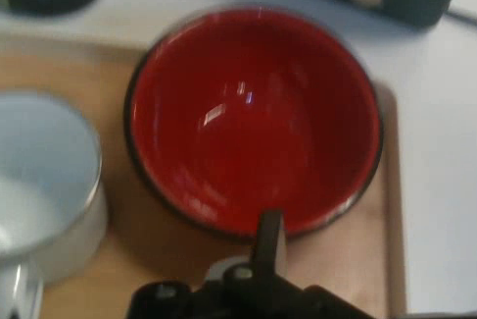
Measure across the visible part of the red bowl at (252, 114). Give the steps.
Real span ~ 15.2 cm
Opposite edges: (126, 125), (380, 119)
Span in pixels = sqrt((380 - 126)**2 + (125 - 119)**2) = 254 px
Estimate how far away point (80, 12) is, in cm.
43.5
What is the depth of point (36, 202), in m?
0.323
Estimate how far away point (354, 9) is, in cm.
49.1
